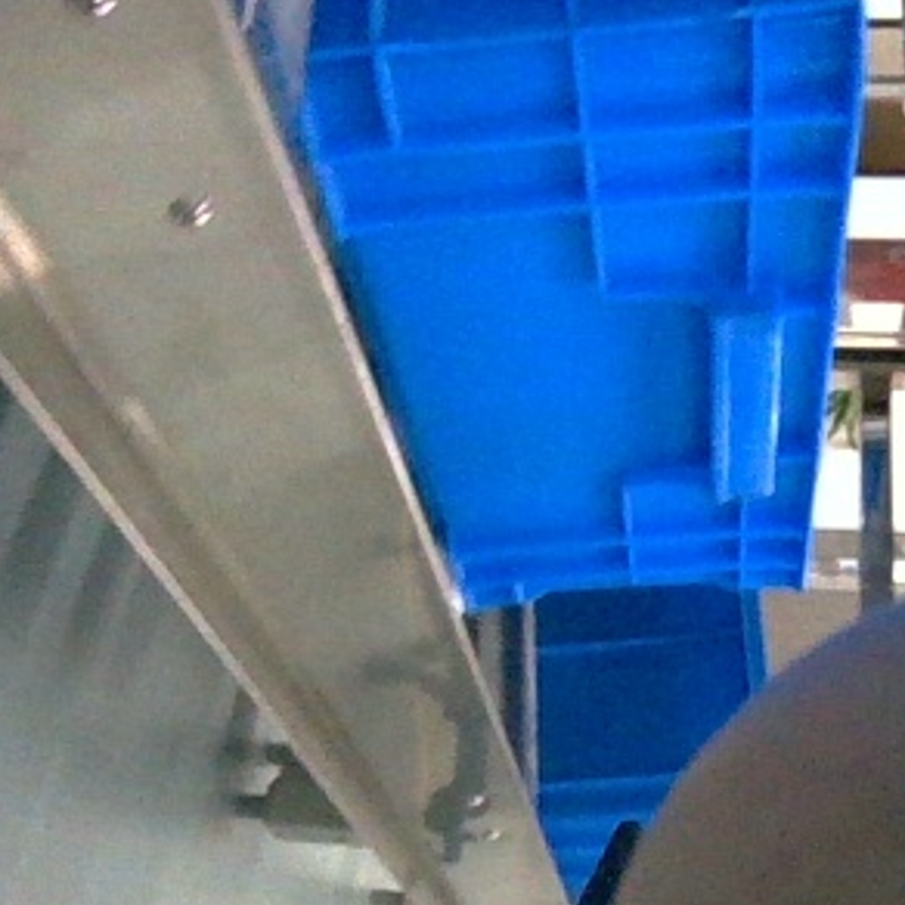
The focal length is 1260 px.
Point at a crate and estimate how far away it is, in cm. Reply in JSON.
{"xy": [587, 51], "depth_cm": 33.6}
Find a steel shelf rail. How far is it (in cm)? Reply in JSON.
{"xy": [35, 63], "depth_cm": 25.0}
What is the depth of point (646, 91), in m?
0.34
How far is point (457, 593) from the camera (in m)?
0.53
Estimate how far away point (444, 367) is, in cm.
42.3
